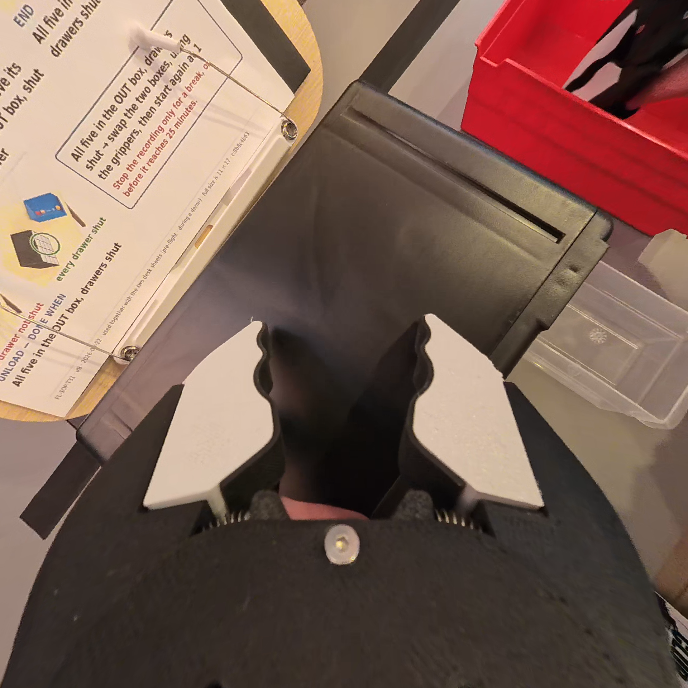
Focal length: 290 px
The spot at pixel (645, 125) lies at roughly 0.353m from the camera.
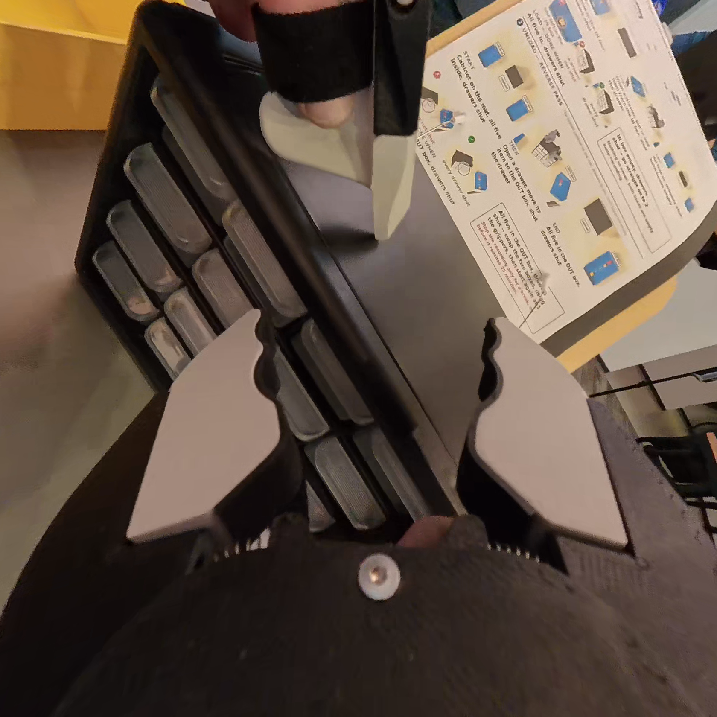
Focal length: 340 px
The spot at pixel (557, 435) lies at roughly 0.075m from the camera.
